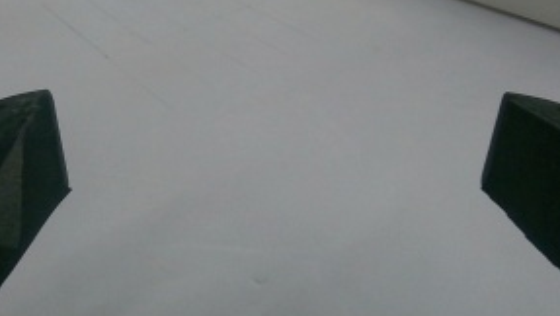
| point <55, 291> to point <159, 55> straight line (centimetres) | 16.5 |
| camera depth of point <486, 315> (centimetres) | 15.7 |
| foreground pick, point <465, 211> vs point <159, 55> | point <465, 211> |
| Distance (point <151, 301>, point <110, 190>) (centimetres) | 5.8 |
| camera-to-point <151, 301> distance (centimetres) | 14.9 |
